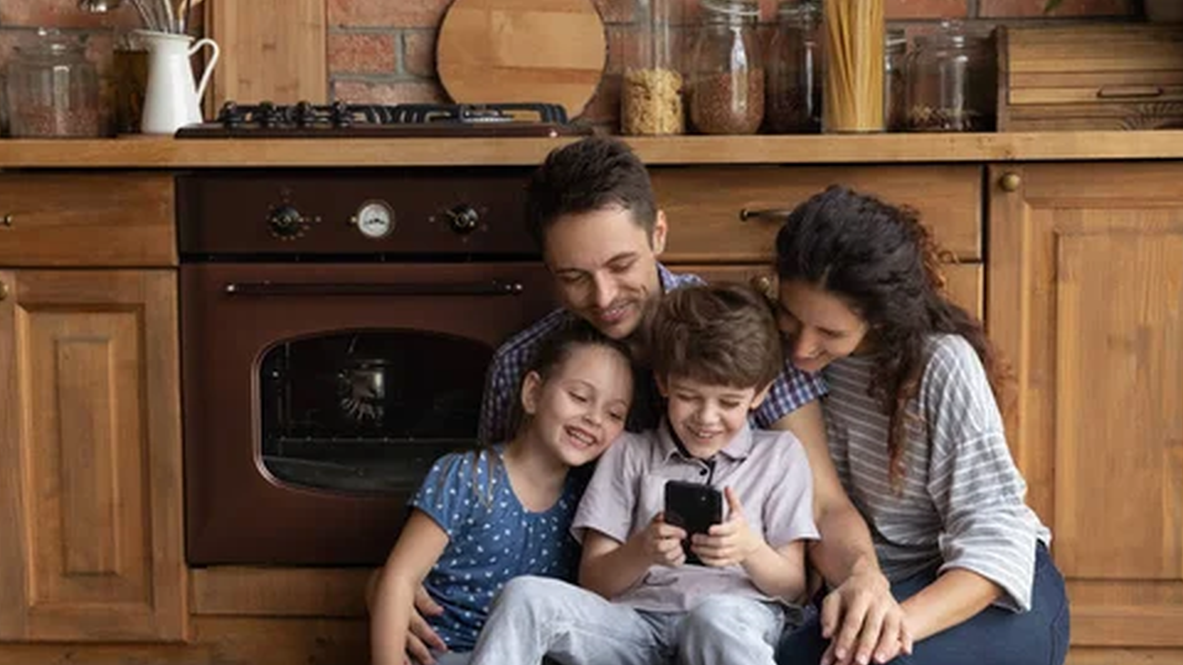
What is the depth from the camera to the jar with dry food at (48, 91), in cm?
336.3
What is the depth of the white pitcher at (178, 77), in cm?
333.4
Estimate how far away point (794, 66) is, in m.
3.393
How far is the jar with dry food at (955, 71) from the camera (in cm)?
334.0
